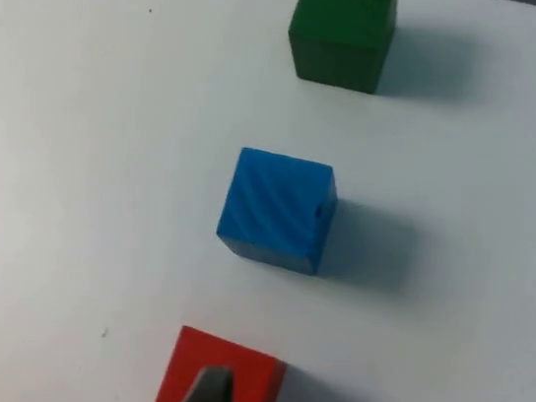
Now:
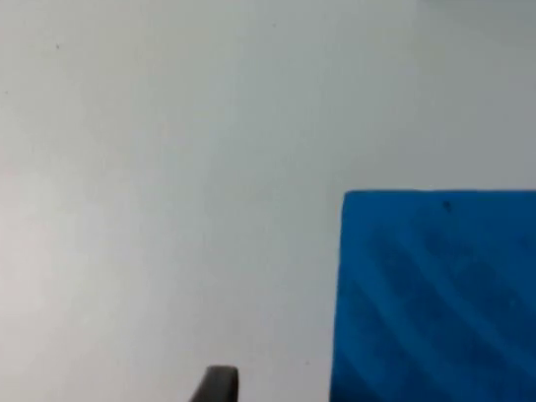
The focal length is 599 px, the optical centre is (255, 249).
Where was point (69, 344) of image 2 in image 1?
[86, 211]
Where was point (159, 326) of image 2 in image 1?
[139, 211]
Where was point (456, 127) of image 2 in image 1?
[309, 145]
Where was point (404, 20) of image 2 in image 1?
[298, 89]
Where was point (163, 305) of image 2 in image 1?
[144, 201]
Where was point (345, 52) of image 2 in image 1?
[267, 97]
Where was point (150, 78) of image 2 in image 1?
[163, 82]
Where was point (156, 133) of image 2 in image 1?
[160, 112]
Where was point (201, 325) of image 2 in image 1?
[163, 214]
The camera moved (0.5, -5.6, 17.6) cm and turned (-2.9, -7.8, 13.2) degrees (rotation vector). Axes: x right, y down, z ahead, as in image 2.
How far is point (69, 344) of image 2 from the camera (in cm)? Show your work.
In image 1: (86, 211)
Lens distortion: small
Corrected for the turn = (86, 211) rotated by (2.9, 7.8, -13.2) degrees = (163, 212)
Parallax in y = 212 - 344 = -132 px
Pixels from centre = 212 - 249 = -37 px
Depth = (focal length · move down - pixels from centre · move ahead) / parallax = (599 · (-5.6) - (-37) · 17.6) / (-132) = (-3354.4 - (-651.2)) / (-132) = -2703.2 / (-132) = 20.5 cm
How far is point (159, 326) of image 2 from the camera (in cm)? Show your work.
In image 1: (139, 211)
Lens distortion: small
Corrected for the turn = (139, 211) rotated by (2.9, 7.8, -13.2) degrees = (212, 199)
Parallax in y = 199 - 326 = -127 px
Pixels from centre = 199 - 249 = -50 px
Depth = (focal length · move down - pixels from centre · move ahead) / parallax = (599 · (-5.6) - (-50) · 17.6) / (-127) = (-3354.4 - (-880)) / (-127) = -2474.4 / (-127) = 19.5 cm
